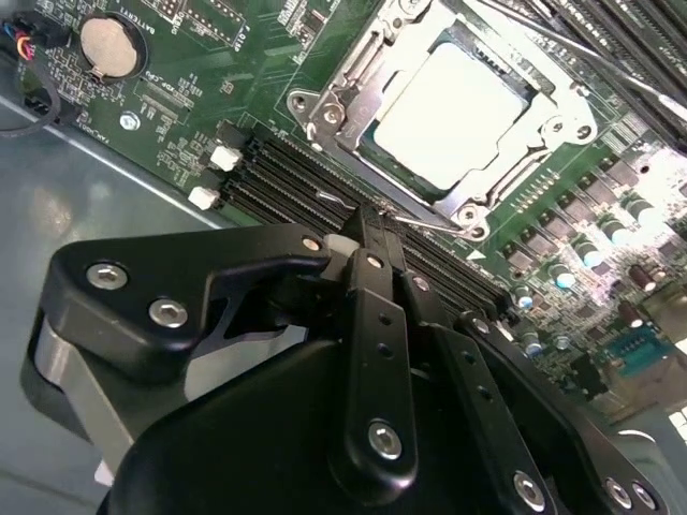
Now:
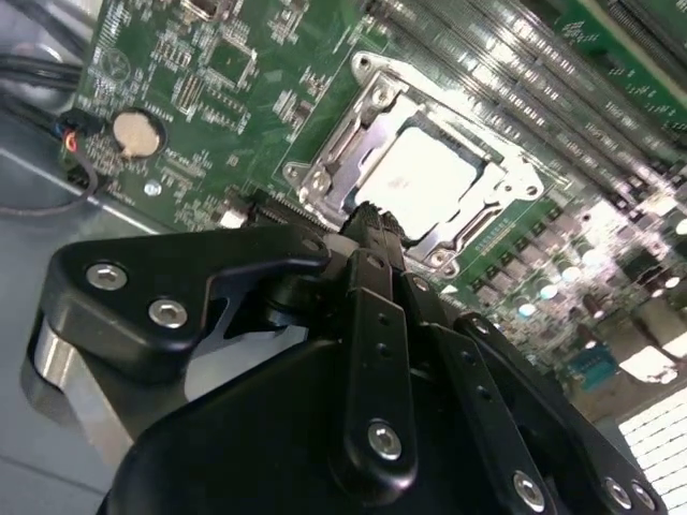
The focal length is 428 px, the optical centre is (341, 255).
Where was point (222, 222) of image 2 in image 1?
[213, 161]
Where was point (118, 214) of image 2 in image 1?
[88, 151]
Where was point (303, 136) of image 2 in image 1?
[313, 56]
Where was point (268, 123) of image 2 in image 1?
[272, 38]
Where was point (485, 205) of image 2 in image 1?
[529, 149]
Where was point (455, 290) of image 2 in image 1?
[483, 256]
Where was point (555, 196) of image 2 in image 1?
[611, 141]
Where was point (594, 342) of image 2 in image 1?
[640, 321]
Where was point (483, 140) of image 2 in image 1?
[532, 63]
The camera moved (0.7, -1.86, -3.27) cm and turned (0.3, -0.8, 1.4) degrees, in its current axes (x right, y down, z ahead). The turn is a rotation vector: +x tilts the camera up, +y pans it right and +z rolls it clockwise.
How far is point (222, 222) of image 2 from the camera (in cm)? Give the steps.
In image 1: (213, 161)
Lens distortion: small
Without the rotation = (213, 161) rotated by (-0.3, 0.8, -1.4) degrees = (217, 167)
Parallax in y = 167 - 222 = -55 px
Pixels from centre = 167 - 255 = -88 px
Depth = (focal length · move down - pixels from centre · move ahead) / parallax = (428 · (-1.86) - (-88) · (-3.27)) / (-55) = (-796.08 - 287.76) / (-55) = -1083.84 / (-55) = 19.7 cm
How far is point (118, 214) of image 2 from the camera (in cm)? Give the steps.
In image 1: (88, 151)
Lens distortion: small
Without the rotation = (88, 151) rotated by (-0.3, 0.8, -1.4) degrees = (94, 160)
Parallax in y = 160 - 214 = -54 px
Pixels from centre = 160 - 255 = -95 px
Depth = (focal length · move down - pixels from centre · move ahead) / parallax = (428 · (-1.86) - (-95) · (-3.27)) / (-54) = (-796.08 - 310.65) / (-54) = -1106.73 / (-54) = 20.5 cm
